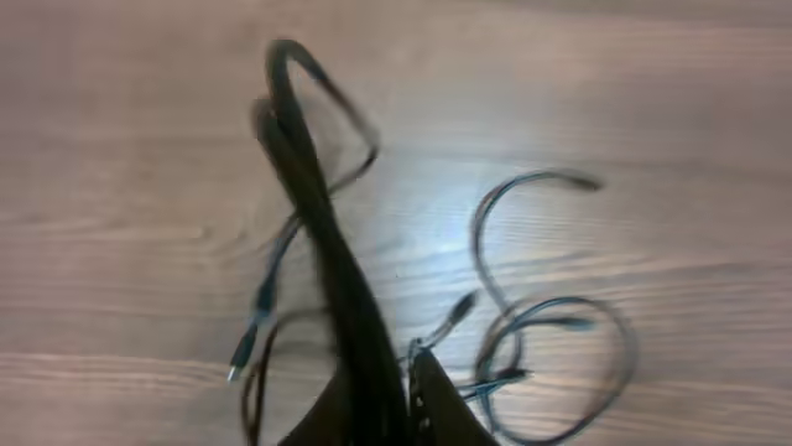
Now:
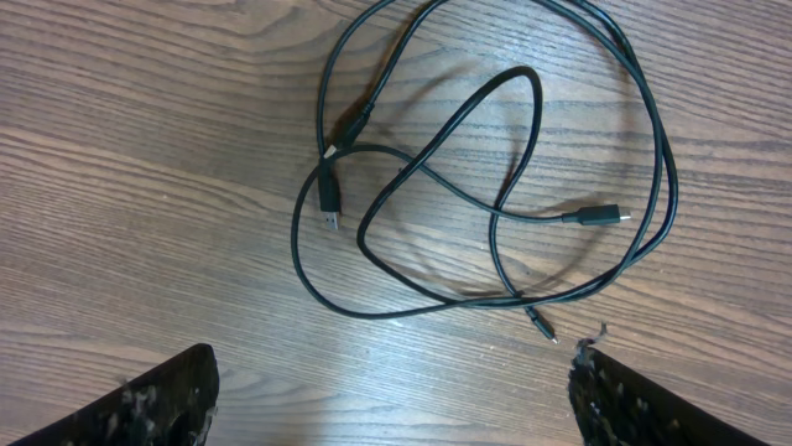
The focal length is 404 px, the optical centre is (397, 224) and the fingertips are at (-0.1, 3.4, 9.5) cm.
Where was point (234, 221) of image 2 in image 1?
[205, 394]
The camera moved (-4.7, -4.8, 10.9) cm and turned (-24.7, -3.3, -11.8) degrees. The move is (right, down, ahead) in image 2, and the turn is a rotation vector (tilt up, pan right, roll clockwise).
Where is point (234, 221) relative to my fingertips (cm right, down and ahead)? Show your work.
Match in image 1: (205, 394)
Lens distortion: small
With the camera's turn undone = (205, 394) rotated by (24.7, 3.3, 11.8) degrees = (232, 174)
Shift in y = 174 - 221 = -47 px
Pixels from centre = 174 - 224 = -50 px
Depth = (focal length * move down - pixels from centre * move ahead) / shift = (404 * (-4.8) - (-50) * 10.9) / (-47) = (-1939.2 - (-545)) / (-47) = -1394.2 / (-47) = 29.7 cm
Right of the camera = (x - centre x) * depth / focal length = (234 - 397) * 29.7 / 404 = -12.0 cm
Down from the camera = (y - centre y) * depth / focal length = (221 - 224) * 29.7 / 404 = -0.2 cm
From the fingertips = (right, down, depth) - fingertips = (-12.0, -0.2, 29.7) - (-0.1, 3.4, 9.5) = (-11.9, -3.6, 20.2) cm
Would the fingertips close on that exact spot? no
